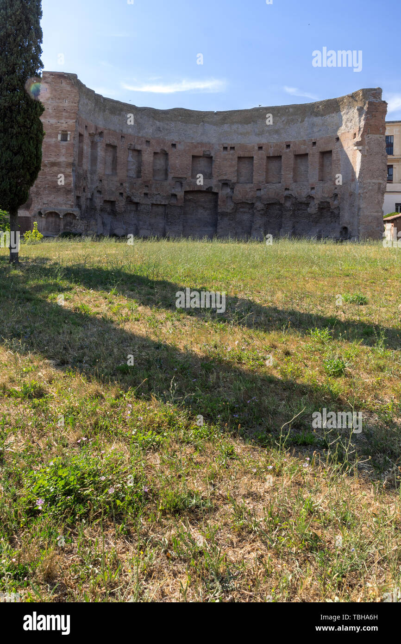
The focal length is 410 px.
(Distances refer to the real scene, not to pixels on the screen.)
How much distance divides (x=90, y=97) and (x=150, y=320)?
2740 centimetres

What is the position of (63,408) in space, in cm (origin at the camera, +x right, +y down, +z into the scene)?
(-134, 85, 404)

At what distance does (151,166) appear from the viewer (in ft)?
107

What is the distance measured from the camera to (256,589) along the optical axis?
221cm

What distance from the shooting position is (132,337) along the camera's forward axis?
6.16 meters

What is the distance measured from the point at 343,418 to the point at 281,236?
97.2 feet

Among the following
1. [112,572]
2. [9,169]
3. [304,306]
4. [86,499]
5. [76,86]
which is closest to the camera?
[112,572]

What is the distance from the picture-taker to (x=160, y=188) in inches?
1294

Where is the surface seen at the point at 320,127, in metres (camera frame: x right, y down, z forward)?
(8.90, -14.40, 30.61)

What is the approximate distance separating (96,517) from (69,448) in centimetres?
84

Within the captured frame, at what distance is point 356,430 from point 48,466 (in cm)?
268

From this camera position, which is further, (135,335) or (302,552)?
(135,335)

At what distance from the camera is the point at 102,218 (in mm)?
31188

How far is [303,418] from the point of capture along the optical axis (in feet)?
13.2

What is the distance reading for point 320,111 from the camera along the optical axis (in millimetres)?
30453

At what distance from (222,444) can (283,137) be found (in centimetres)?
3301

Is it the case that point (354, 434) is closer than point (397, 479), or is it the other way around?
point (397, 479)

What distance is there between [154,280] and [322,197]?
24956mm

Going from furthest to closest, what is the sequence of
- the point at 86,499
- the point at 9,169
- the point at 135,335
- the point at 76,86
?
the point at 76,86 > the point at 9,169 > the point at 135,335 > the point at 86,499

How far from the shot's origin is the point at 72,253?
47.4ft

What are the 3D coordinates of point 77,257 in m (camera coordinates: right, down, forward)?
(-3.90, -2.04, 13.05)

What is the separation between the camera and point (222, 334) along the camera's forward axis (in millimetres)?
6336

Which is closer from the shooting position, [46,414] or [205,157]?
[46,414]
